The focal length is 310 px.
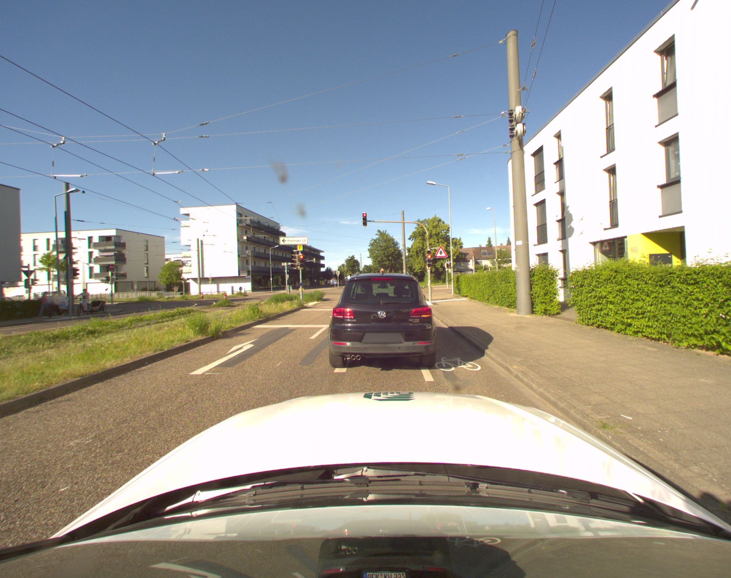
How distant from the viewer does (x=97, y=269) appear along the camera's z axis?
62.5m

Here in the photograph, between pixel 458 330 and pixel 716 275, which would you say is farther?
pixel 458 330

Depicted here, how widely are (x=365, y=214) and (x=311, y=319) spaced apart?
30.9 ft

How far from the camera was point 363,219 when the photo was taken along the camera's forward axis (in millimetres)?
19312

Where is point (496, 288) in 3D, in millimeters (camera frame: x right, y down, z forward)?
(6076, -36, 13792)

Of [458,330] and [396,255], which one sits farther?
[396,255]

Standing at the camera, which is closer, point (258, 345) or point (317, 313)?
point (258, 345)

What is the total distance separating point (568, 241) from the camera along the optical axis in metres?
13.7

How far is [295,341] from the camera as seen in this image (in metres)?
7.65

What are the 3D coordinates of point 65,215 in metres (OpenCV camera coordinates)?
(-23.32, -5.76, 25.29)

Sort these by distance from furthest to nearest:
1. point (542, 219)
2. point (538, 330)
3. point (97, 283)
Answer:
point (97, 283) > point (542, 219) > point (538, 330)

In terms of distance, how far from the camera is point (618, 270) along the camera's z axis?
254 inches

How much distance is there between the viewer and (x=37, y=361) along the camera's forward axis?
674 centimetres

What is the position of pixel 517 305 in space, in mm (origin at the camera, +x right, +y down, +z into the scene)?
(5432, 588, 10622)

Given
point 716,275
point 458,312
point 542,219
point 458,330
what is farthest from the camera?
point 542,219

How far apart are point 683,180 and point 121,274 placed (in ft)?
258

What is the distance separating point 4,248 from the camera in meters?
22.7

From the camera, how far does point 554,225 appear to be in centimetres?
1480

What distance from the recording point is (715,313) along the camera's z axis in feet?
15.1

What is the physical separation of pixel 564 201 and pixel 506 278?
5.67m

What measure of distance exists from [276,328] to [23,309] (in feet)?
70.4

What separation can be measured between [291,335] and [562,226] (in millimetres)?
13620

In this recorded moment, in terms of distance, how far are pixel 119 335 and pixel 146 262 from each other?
71.5 m
